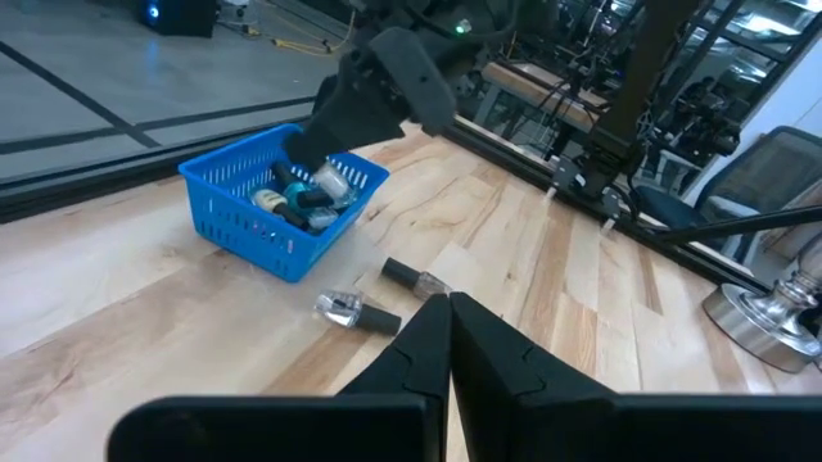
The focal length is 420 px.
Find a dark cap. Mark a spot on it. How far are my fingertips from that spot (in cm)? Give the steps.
Where the fingertips would meet: pixel (452, 308), depth ≈ 11.0 cm
Dark cap: pixel (398, 271), depth ≈ 36.3 cm
Ahead = object depth - fingertip depth = 36.3 - 11.0 = 25.3 cm
Right of the fingertips ≈ -2.3 cm
Down from the fingertips ≈ 1.2 cm
Distance = √(ahead² + right² + down²) = √(25.3² + (-2.3)² + 1.2²) = 25.4 cm
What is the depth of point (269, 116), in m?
2.755
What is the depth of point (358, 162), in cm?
40.0
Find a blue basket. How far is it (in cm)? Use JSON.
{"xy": [226, 173], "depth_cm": 33.4}
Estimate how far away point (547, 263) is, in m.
0.505
